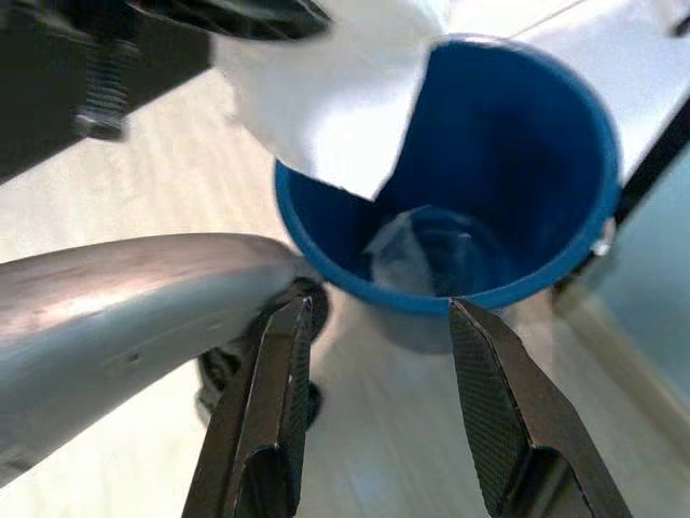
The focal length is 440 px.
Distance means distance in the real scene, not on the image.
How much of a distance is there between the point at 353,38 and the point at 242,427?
161 mm

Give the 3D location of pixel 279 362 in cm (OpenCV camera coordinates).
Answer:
(-1.2, 2.0, 8.0)

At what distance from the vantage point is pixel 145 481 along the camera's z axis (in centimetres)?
56.8

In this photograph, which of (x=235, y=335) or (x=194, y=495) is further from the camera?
(x=235, y=335)

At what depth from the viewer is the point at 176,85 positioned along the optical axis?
0.896 m

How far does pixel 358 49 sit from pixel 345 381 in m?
0.512

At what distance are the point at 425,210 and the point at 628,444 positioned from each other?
389 mm

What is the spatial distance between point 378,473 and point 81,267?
18.67 inches

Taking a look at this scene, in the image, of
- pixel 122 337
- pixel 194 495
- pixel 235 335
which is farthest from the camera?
pixel 235 335

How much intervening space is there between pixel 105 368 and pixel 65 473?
0.522 metres

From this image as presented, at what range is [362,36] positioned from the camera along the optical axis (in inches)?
7.03

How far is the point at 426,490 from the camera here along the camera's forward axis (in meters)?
0.541

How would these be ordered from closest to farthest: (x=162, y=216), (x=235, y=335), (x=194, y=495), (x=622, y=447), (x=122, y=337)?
(x=194, y=495)
(x=122, y=337)
(x=235, y=335)
(x=622, y=447)
(x=162, y=216)

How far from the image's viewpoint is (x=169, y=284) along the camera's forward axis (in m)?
0.229

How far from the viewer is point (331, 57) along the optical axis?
186 mm

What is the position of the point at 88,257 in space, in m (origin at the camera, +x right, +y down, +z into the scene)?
(-0.128, 0.001, 0.218)

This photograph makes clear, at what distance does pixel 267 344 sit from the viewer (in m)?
0.085

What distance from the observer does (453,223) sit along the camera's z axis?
2.133 ft

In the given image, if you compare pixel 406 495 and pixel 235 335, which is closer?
pixel 235 335

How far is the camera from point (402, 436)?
57.6cm

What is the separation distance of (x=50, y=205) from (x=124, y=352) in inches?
33.90

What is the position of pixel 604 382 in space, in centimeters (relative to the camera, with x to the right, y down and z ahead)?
(33.3, 16.4, 56.2)
